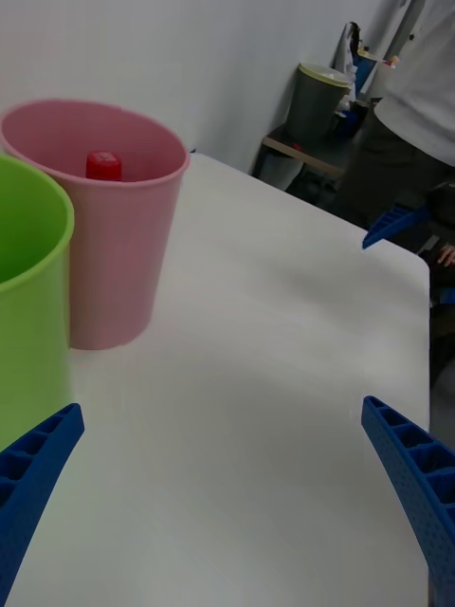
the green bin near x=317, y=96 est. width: 16.7 cm
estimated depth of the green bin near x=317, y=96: 136.6 cm
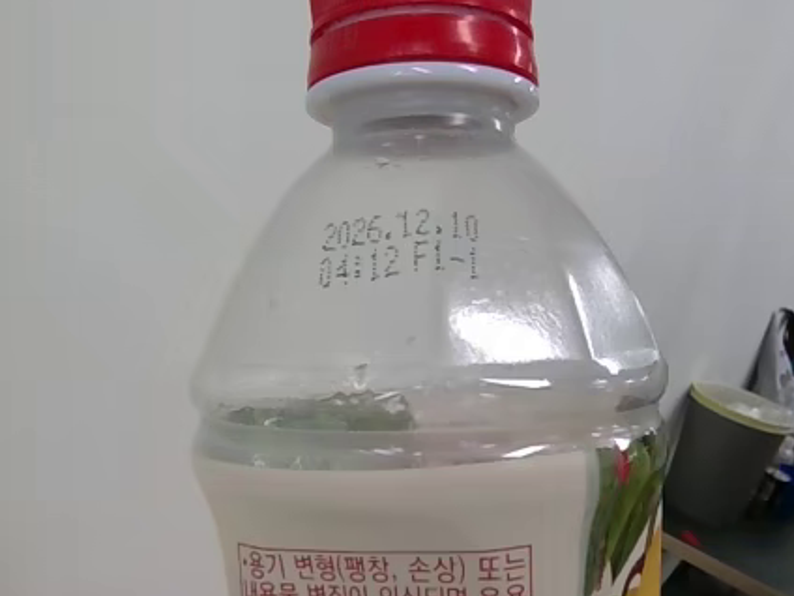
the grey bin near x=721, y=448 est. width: 16.0 cm
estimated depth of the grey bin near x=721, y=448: 137.6 cm
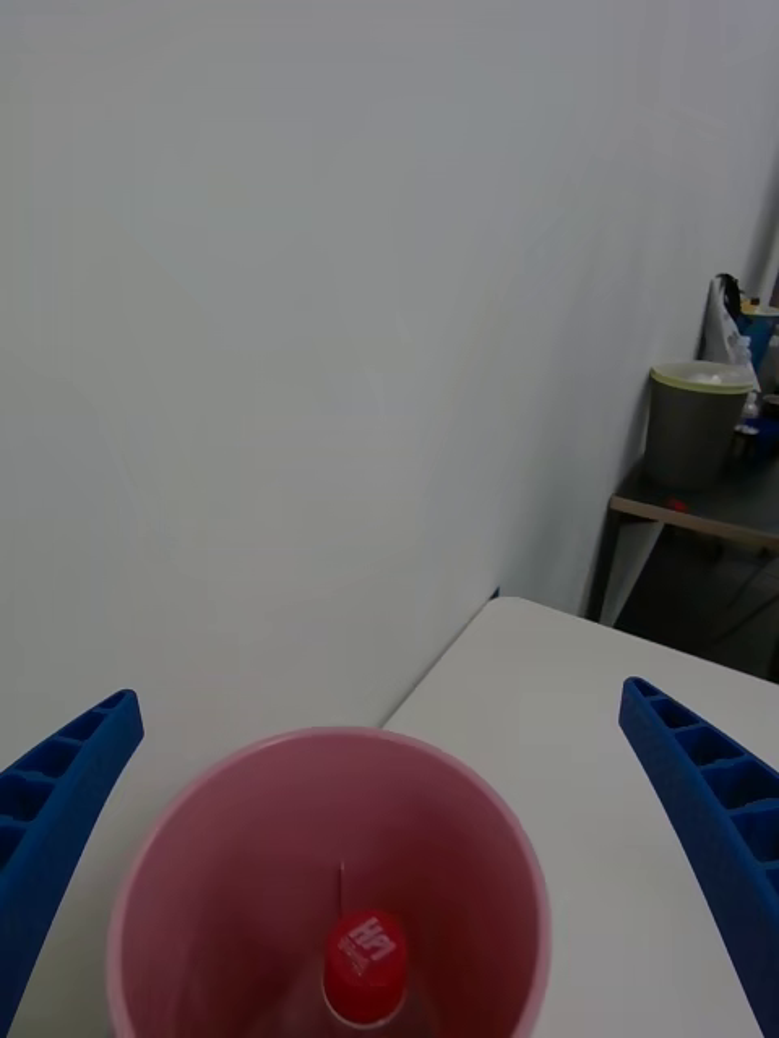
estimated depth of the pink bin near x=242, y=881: 31.6 cm
